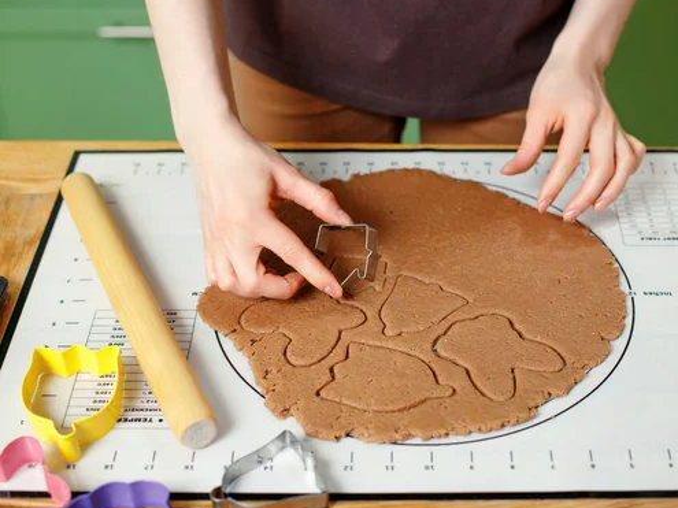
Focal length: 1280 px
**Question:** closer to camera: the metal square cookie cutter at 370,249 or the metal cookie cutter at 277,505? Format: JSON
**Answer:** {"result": "metal cookie cutter"}

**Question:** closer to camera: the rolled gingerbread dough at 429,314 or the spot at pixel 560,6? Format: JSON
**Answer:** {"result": "rolled gingerbread dough at 429,314"}

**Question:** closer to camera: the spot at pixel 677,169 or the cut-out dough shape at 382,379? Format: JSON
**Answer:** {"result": "cut-out dough shape at 382,379"}

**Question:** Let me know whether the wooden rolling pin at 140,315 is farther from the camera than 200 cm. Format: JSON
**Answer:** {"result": false}

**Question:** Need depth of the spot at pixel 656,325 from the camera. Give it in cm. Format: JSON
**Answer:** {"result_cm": 91.5}

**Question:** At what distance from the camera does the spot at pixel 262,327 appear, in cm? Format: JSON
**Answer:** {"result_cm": 90.1}

